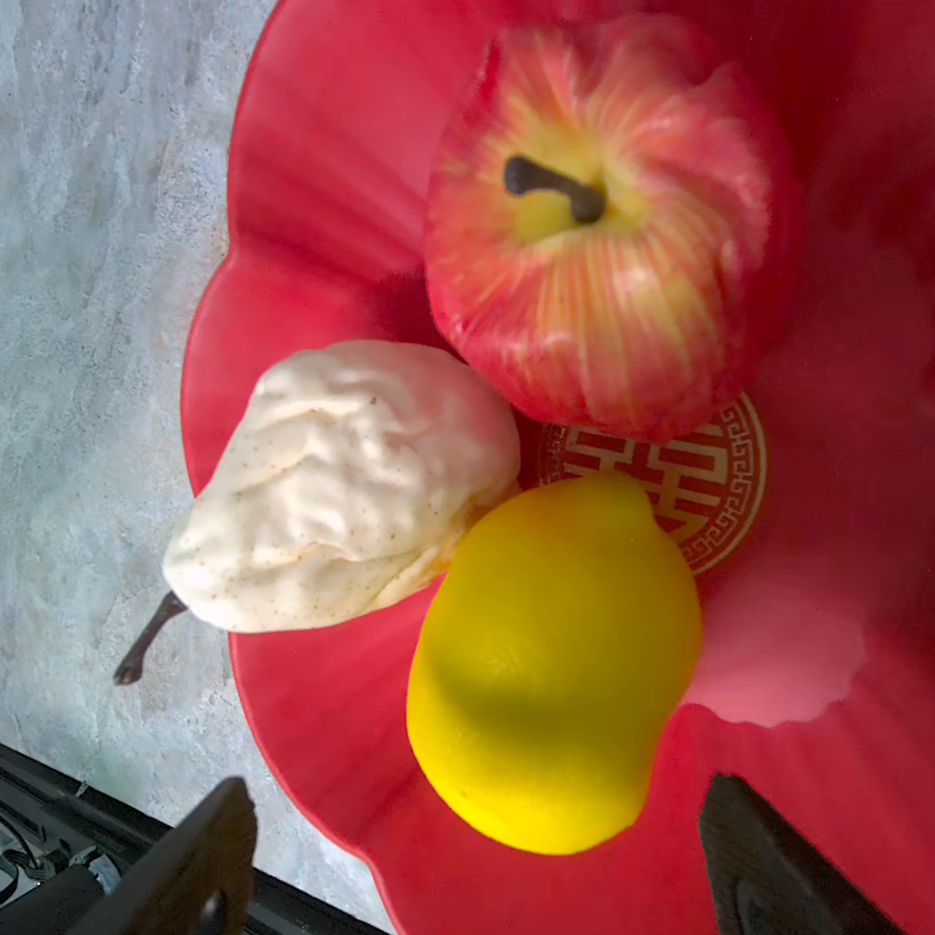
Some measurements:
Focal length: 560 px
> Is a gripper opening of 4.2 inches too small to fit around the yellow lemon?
no
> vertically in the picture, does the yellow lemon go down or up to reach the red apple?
up
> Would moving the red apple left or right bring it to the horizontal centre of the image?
left
